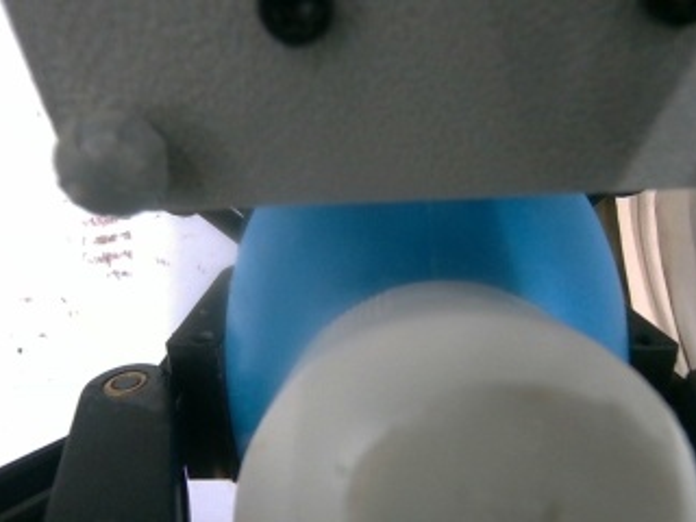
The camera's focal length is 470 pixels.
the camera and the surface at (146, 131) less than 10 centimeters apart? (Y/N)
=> Y
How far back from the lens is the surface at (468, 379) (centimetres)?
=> 5.9
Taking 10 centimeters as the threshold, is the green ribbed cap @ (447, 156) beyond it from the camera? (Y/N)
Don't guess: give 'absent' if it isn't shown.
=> absent
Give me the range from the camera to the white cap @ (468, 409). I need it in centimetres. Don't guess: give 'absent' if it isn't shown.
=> 5.8
